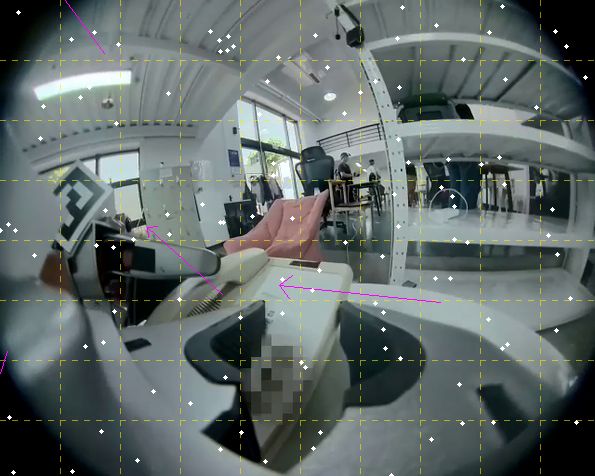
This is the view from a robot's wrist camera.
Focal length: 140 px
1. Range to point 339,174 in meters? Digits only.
3.48
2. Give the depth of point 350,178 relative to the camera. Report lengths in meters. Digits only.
3.39
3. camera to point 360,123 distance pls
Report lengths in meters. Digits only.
5.03
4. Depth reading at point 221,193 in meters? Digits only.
2.91
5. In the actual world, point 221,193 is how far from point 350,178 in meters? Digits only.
3.21
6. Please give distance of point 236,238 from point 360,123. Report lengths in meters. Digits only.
7.17
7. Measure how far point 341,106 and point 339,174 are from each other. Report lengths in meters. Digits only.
4.75
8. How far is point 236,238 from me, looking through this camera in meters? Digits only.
1.11
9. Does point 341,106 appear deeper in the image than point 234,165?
yes
